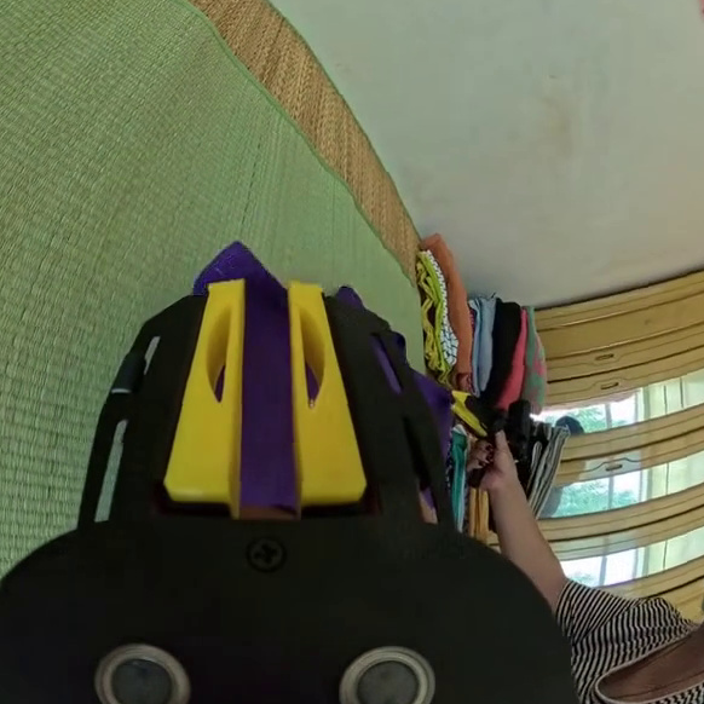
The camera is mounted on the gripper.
From the viewpoint of this photo, the spot at pixel [555, 261] is 139.0 cm away.
The camera sees the spot at pixel [98, 379] at a depth of 17.9 cm.
From the viewpoint of this photo, the spot at pixel [68, 146] is 15.2 cm away.
Checking the spot at pixel [381, 224] against the spot at pixel [122, 42], the farther from the camera turns out to be the spot at pixel [381, 224].
The range from the camera to the spot at pixel [492, 215] is 111.0 cm.
